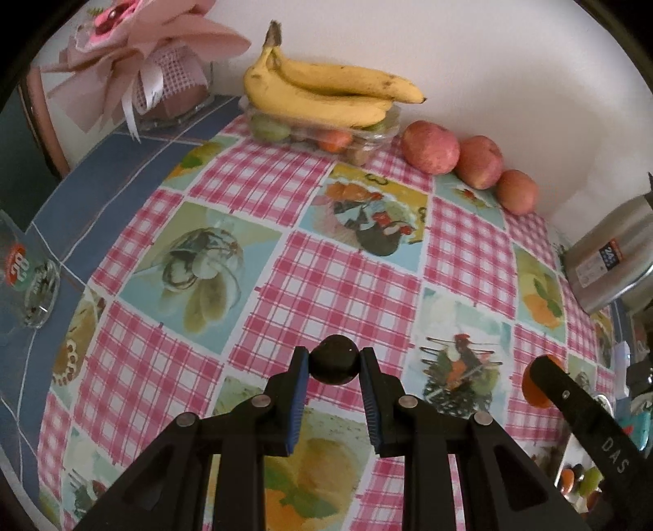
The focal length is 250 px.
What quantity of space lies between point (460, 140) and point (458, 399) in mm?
353

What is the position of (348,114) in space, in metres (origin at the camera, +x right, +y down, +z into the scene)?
(0.019, -0.184, 0.220)

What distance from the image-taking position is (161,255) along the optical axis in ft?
0.607

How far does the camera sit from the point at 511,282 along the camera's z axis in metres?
0.235

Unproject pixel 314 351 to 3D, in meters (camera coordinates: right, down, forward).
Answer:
(-0.008, 0.032, 0.125)

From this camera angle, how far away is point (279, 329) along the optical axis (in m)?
0.178

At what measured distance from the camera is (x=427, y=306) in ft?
0.676

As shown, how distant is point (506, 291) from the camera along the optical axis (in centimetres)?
22.8

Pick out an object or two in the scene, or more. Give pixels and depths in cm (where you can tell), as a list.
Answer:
- pink checked tablecloth [335,286]: 20.1 cm
- pink wrapped bouquet [143,53]
- clear plastic box [367,138]
- small dark round fruit [335,360]: 11.9 cm
- clear glass [36,286]

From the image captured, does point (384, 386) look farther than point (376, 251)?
No

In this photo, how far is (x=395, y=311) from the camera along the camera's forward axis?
199 millimetres

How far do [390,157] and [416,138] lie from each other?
4.9 centimetres

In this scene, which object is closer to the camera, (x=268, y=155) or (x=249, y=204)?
(x=249, y=204)

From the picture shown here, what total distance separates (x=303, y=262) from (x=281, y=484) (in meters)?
0.172

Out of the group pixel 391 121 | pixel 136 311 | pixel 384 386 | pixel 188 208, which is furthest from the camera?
pixel 391 121

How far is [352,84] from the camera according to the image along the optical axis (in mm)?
221

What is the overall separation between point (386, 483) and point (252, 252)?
21.2cm

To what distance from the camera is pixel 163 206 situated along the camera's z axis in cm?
20.7
